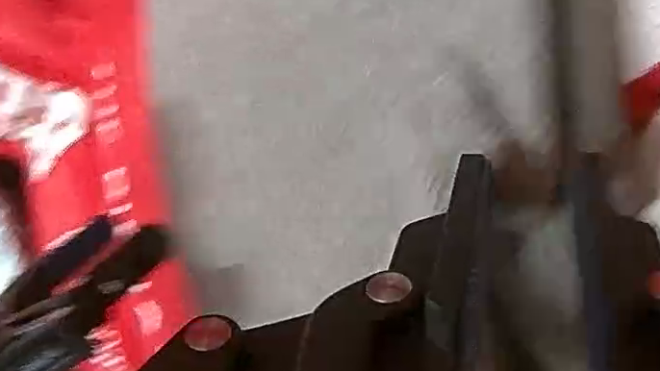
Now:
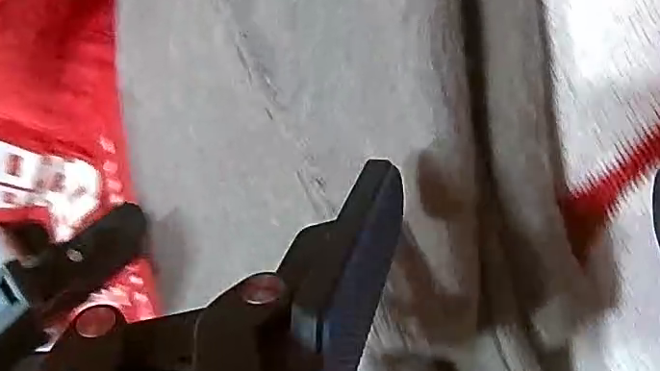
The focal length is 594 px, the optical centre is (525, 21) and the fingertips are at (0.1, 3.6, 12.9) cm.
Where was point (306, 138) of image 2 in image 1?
[386, 50]
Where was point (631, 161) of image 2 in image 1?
out of view
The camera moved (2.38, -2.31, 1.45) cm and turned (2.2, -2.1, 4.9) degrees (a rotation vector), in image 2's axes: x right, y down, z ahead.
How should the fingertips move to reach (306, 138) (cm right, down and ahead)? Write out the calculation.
Match in image 1: (386, 50)
Lens distortion: too large to triangulate
Depth: about 16.0 cm
Right of the camera: about -6.3 cm
Down from the camera: about 3.3 cm
From the fingertips = (right, down, depth) - fingertips = (-6.3, 3.3, 16.0) - (0.1, 3.6, 12.9) = (-6.4, -0.3, 3.1) cm
Is that point where the fingertips would close? no
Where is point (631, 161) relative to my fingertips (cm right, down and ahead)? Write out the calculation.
Match in image 1: out of view, so can't triangulate
Depth: about 13.7 cm
Right of the camera = (x - centre x) * depth / focal length = (631 - 525) * 13.7 / 594 = 2.4 cm
Down from the camera = (y - centre y) * depth / focal length = (161 - 21) * 13.7 / 594 = 3.2 cm
From the fingertips = (right, down, depth) - fingertips = (2.4, 3.2, 13.7) - (0.1, 3.6, 12.9) = (2.3, -0.4, 0.8) cm
Is that point where the fingertips would close? maybe
